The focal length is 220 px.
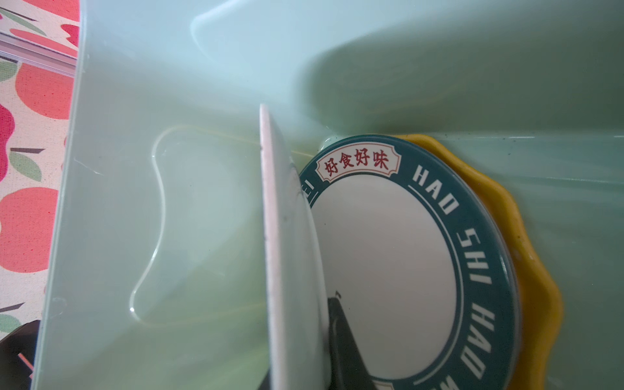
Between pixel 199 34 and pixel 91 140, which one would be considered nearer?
pixel 199 34

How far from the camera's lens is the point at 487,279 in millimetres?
104

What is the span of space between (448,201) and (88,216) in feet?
0.71

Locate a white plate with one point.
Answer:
(278, 237)

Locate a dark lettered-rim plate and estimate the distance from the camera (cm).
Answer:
[388, 270], 14.3 cm

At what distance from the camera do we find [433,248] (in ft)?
0.41

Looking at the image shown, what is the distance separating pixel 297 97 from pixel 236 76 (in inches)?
1.65

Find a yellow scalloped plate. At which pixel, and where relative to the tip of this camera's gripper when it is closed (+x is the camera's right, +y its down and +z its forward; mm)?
(530, 256), offset (104, -19, 9)

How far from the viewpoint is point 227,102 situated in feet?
0.55

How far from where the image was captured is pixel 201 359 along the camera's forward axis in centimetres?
18.1

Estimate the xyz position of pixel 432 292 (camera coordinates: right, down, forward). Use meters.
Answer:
(0.066, 0.057, 0.124)

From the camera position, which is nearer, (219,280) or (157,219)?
(157,219)

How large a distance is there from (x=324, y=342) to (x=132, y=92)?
173mm

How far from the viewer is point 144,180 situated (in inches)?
5.99

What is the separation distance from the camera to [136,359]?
0.524ft

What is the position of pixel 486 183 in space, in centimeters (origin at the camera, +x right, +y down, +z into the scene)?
(9.3, -0.2, 11.8)

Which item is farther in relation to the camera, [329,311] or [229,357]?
[229,357]

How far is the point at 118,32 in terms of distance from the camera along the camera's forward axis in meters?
0.12

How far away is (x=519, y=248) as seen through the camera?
0.348 feet

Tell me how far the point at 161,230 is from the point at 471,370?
8.12 inches
